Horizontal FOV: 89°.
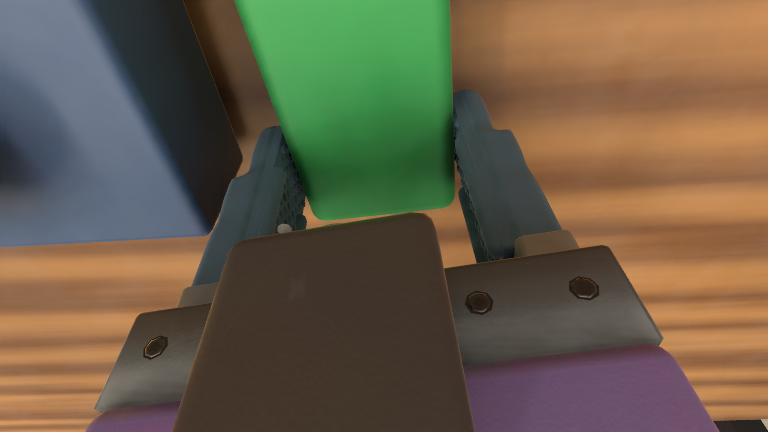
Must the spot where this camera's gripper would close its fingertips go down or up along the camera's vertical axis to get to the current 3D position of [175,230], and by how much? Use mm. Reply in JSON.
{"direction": "down", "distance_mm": 35}

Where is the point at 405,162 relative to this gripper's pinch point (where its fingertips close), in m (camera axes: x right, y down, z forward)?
(0.012, 0.011, -0.013)

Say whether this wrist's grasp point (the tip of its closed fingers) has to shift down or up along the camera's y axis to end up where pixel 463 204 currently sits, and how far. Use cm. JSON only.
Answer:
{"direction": "down", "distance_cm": 2.6}

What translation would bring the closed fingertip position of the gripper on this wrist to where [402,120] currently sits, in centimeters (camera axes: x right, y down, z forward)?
(1.0, -0.2, -2.5)

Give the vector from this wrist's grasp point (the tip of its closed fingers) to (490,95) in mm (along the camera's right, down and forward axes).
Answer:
(50, -21, 12)

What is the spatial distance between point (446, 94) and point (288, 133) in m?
0.05

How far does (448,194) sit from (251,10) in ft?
0.30

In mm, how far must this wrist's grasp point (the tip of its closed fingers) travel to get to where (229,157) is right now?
58

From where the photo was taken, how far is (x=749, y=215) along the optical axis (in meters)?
0.22

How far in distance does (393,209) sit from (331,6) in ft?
0.25

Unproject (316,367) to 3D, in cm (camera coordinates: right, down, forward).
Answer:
(-0.7, 1.6, 4.2)

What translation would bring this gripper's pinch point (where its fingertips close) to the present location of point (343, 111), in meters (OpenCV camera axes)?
(-0.009, -0.004, -0.027)

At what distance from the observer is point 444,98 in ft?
0.41

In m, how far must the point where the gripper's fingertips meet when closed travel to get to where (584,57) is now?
0.09

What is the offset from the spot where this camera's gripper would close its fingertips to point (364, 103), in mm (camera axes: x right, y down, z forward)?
(-2, -6, -29)

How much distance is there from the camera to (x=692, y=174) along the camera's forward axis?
19.7 centimetres

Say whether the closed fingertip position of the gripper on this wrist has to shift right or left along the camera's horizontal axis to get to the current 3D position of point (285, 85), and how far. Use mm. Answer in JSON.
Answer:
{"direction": "left", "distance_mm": 26}

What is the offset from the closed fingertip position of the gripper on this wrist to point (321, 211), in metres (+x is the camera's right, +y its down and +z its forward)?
(-0.021, 0.028, 0.003)

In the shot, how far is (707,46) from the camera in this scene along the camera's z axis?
15.4 centimetres

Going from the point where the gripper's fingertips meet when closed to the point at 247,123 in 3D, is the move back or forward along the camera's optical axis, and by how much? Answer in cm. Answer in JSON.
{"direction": "forward", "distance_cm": 2.1}
